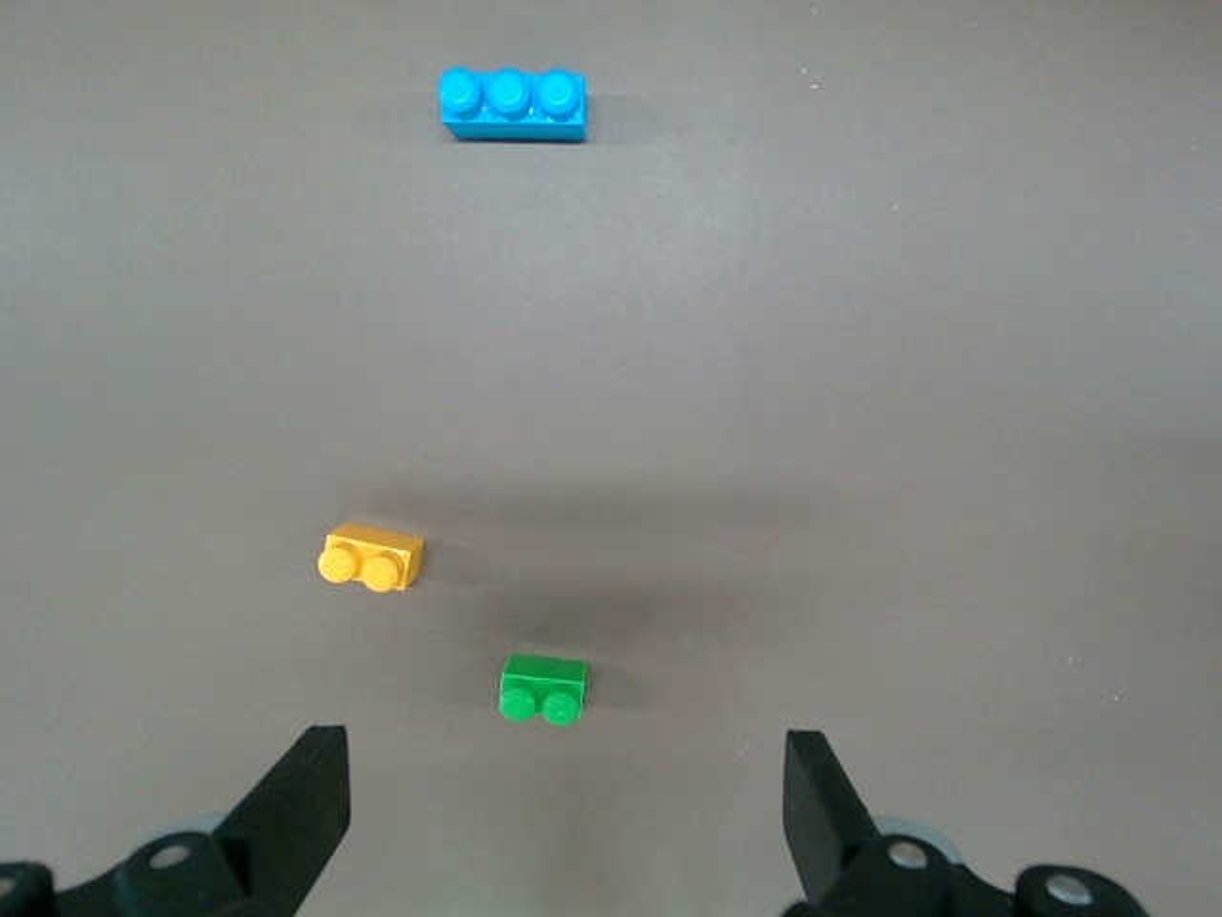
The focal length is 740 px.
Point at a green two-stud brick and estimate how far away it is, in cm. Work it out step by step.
Location: (545, 686)
Edge pixels: (500, 685), (583, 695)
Size in the image = √((583 - 500)² + (695 - 685)²) = 84 px
True size ≈ 6.3 cm
Distance = focal length × true size / size in the image = 740 × 6.3 / 84 = 55.5 cm
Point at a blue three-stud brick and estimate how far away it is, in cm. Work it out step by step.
Location: (506, 104)
Edge pixels: (441, 103), (584, 105)
Size in the image = √((584 - 441)² + (105 - 103)²) = 143 px
True size ≈ 9.1 cm
Distance = focal length × true size / size in the image = 740 × 9.1 / 143 = 47.1 cm
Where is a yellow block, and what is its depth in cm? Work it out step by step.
Location: (379, 558)
Edge pixels: (326, 550), (418, 567)
Size in the image = √((418 - 326)² + (567 - 550)²) = 94 px
True size ≈ 6.5 cm
Distance = focal length × true size / size in the image = 740 × 6.5 / 94 = 51.2 cm
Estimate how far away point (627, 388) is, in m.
0.553
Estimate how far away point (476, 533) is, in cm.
57.4
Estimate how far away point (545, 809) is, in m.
0.618
